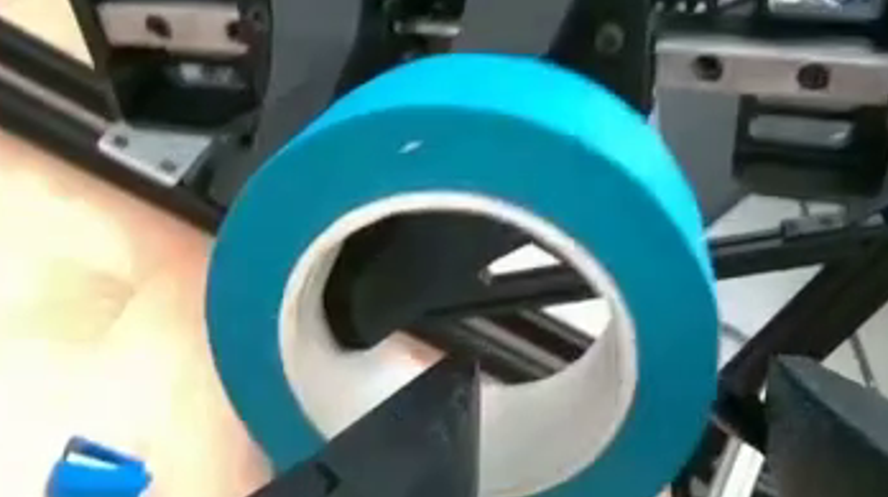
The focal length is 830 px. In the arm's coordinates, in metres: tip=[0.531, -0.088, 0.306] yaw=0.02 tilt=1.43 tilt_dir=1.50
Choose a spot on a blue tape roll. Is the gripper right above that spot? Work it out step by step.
Blue tape roll: at (491, 128)
Where the gripper would land: (607, 390)
Gap right in the picture ~ -0.034 m
Gap up in the picture ~ -0.005 m (as if seen from straight overhead; perspective puts the point's pixel above the landing spot)
Picture right, in the arm's axes = (cos(yaw), sin(yaw)) = (cos(0.02), sin(0.02)) = (1.000, 0.020)
Picture up, in the arm's axes = (-sin(yaw), cos(yaw)) = (-0.020, 1.000)
Move = gap right * picture right + gap up * picture up = -0.034 * (1.000, 0.020) + (-0.005) * (-0.020, 1.000) = (-0.034, -0.006) m
Goal = tip + move = (0.531, -0.088) + (-0.034, -0.006) = (0.497, -0.094) m
Length of the move = sqrt((-0.034)**2 + (-0.006)**2) = 0.035 m
Lined up (within 0.02 m)? 0.035 >= 0.02, so no
